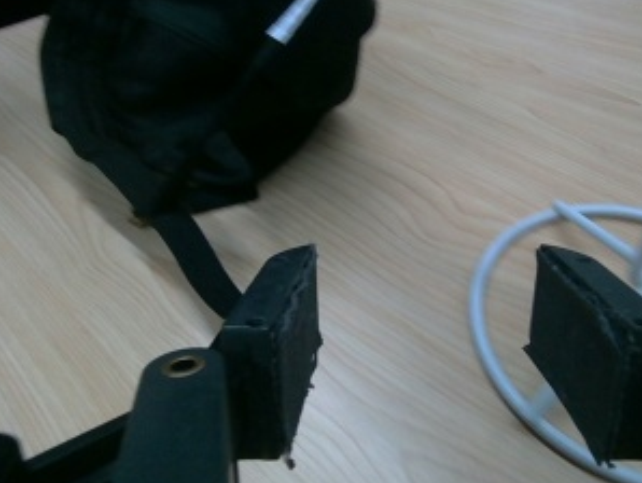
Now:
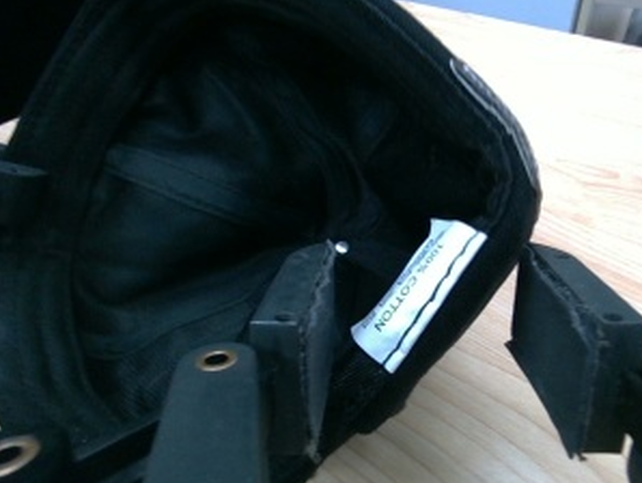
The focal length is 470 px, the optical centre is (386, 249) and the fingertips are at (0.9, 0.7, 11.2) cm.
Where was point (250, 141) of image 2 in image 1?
[232, 0]
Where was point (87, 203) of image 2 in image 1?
[115, 34]
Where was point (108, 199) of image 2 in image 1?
[132, 33]
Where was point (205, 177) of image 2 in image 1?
[204, 20]
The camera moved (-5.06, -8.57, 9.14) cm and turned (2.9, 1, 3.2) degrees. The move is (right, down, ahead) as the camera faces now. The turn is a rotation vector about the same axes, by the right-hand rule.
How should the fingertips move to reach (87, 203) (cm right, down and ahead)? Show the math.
Same point in image 1: (115, 34)
Lens distortion: small
Corrected for the turn = (115, 34) rotated by (-2.9, -1, -3.2) degrees = (99, 75)
Disparity in y = 75 - 203 = -128 px
Pixels from centre = 75 - 249 = -174 px
Depth = (focal length × move down - pixels from centre × move ahead) / disparity = (470 × (-8.57) - (-174) × 9.14) / (-128) = (-4027.9 - (-1590.36)) / (-128) = -2437.54 / (-128) = 19.0 cm
Right of the camera ≈ -12.2 cm
Down from the camera ≈ -1.9 cm
From the fingertips = (right, down, depth) - fingertips = (-12.2, -1.9, 19.0) - (0.9, 0.7, 11.2) = (-13.1, -2.6, 7.8) cm
Is that point where the fingertips would close? no
